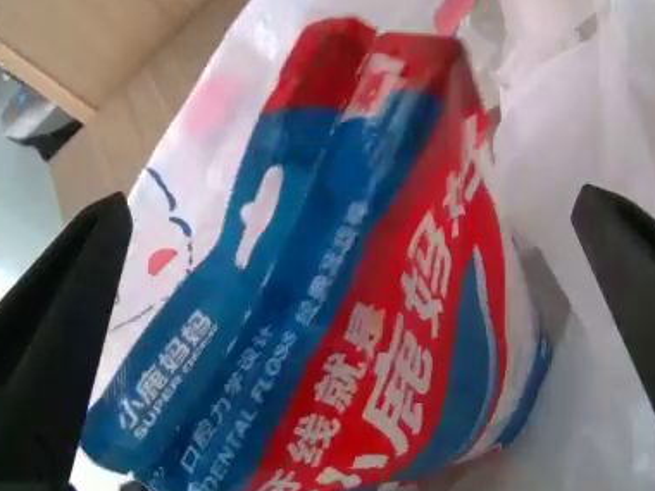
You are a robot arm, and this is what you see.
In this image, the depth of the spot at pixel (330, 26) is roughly 15.0 centimeters.
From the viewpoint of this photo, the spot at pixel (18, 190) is 191.0 centimeters away.
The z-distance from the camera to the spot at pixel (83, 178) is 49.0 centimeters.
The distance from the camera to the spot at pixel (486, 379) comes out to 18.1 centimeters.
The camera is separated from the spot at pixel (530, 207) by 24.0 centimeters.
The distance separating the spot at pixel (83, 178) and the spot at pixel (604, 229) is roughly 47.0 centimeters.
